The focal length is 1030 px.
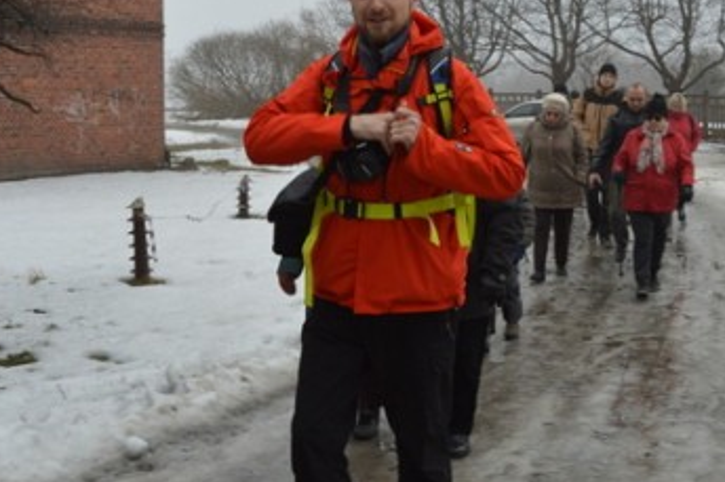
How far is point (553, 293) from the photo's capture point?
8.83 meters

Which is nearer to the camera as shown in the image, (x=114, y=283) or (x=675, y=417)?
(x=675, y=417)

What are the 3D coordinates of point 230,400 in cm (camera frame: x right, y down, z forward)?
(-74, 90, 596)

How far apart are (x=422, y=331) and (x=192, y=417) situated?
277 cm

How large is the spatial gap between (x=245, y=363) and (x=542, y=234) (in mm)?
3789

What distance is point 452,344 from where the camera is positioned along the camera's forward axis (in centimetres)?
332

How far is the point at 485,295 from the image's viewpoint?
15.7 feet

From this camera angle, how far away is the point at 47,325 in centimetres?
793

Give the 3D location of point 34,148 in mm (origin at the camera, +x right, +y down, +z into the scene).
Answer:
(-6634, -1897, 21443)

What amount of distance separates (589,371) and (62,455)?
3.16m

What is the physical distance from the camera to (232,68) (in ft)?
184

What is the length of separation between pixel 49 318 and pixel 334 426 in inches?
216

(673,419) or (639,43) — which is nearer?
(673,419)

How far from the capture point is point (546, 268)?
10022mm

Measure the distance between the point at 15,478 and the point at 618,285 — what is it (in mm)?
5915

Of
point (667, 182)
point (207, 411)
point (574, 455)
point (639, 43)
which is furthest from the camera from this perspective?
point (639, 43)

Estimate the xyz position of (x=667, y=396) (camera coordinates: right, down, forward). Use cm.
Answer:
(174, 89, 580)

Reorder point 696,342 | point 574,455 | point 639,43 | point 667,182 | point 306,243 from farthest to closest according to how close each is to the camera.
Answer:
point 639,43 > point 667,182 > point 696,342 > point 574,455 > point 306,243

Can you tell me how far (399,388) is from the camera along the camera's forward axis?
10.6 ft

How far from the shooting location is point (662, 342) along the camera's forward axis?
709 centimetres

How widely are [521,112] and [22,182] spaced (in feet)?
52.7

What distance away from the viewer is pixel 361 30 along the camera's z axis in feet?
10.5

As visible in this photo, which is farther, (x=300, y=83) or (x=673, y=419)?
(x=673, y=419)
